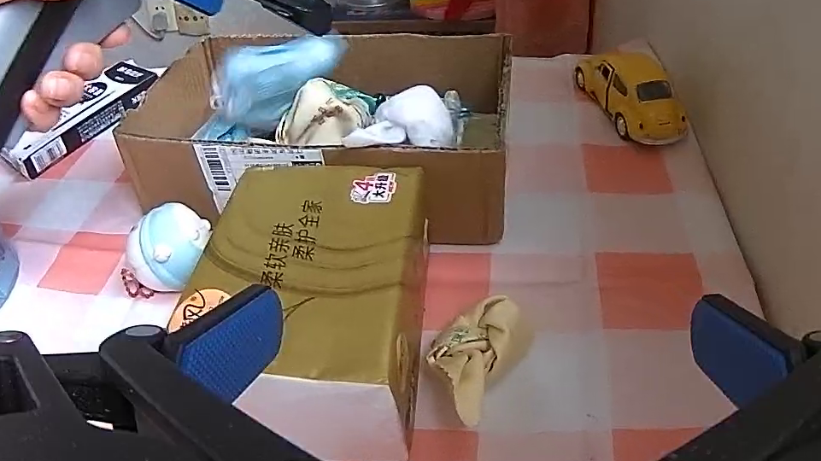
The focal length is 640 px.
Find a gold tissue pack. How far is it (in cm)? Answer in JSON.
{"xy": [324, 263], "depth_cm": 25.0}
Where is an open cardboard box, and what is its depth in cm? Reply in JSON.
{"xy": [465, 190], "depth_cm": 32.4}
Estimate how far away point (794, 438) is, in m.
0.06
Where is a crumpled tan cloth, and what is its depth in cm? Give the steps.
Position in the image: (477, 353)
Edge pixels: (438, 334), (498, 368)
Apparent size = sqrt((498 - 438)^2 + (368 - 334)^2) = 69 px
Actual size: about 3.0 cm
Distance from the camera = focal length * actual size / apparent size = 640 * 3.0 / 69 = 27.8 cm
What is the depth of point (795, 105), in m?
0.28
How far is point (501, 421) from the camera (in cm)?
25.1
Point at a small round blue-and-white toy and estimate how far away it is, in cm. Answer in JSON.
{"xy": [166, 246], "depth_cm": 29.0}
